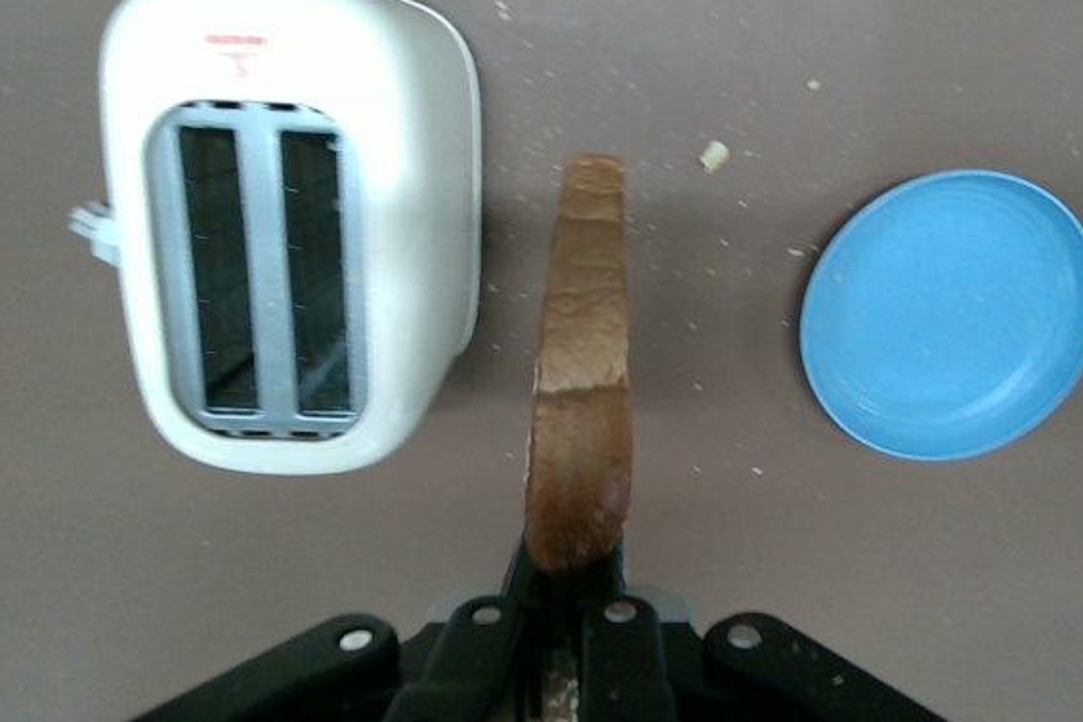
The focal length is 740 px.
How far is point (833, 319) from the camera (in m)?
0.491
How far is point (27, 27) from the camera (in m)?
0.433
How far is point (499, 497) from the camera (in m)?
0.527
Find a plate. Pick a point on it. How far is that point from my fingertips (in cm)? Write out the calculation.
Where the fingertips would meet: pixel (571, 555), depth ≈ 16.4 cm
Plate: pixel (952, 306), depth ≈ 49.5 cm
Forward = object depth - fingertip depth = 49.5 - 16.4 = 33.1 cm
Right of the fingertips ≈ 23.5 cm
Down from the fingertips ≈ -4.2 cm
Total distance = sqrt(forward^2 + right^2 + down^2) = sqrt(33.1^2 + 23.5^2 + (-4.2)^2) = 40.8 cm
